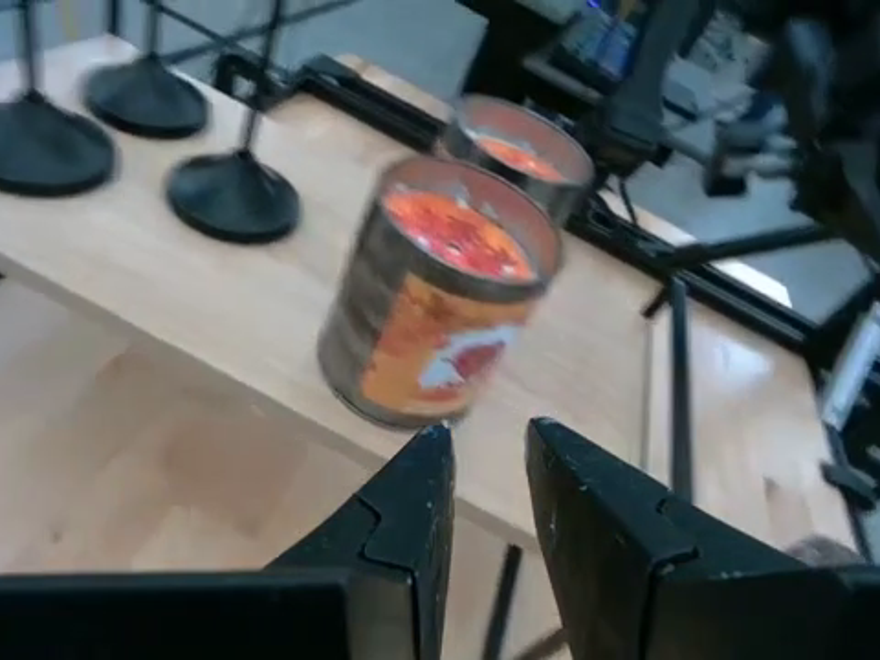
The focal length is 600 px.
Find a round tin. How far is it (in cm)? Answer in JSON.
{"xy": [428, 318], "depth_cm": 20.8}
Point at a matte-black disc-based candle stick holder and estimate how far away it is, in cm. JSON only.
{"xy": [28, 147], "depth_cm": 26.4}
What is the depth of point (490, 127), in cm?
28.4
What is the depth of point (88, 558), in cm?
30.7
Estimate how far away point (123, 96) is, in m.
0.32
